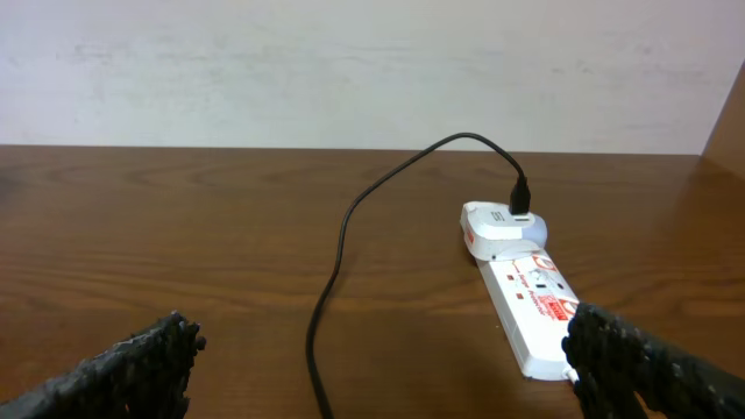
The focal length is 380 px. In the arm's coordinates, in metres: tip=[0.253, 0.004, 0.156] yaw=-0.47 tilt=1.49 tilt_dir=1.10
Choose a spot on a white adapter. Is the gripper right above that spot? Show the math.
White adapter: at (533, 298)
Spot straight below the gripper: below the image
Error right in the image ~ 0.130 m
Error up in the image ~ 0.159 m
Image right, in the arm's axes = (cos(yaw), sin(yaw)) = (cos(-0.47), sin(-0.47)) = (0.892, -0.453)
Image up, in the arm's axes = (-sin(yaw), cos(yaw)) = (0.453, 0.892)
Move = error right * image right + error up * image up = 0.130 * (0.892, -0.453) + 0.159 * (0.453, 0.892) = (0.188, 0.083) m
Target = tip + move = (0.253, 0.004) + (0.188, 0.083) = (0.441, 0.087) m
Length of the move = sqrt(0.188**2 + 0.083**2) = 0.206 m
Lined up (within 0.02 m)? 0.206 >= 0.02, so no
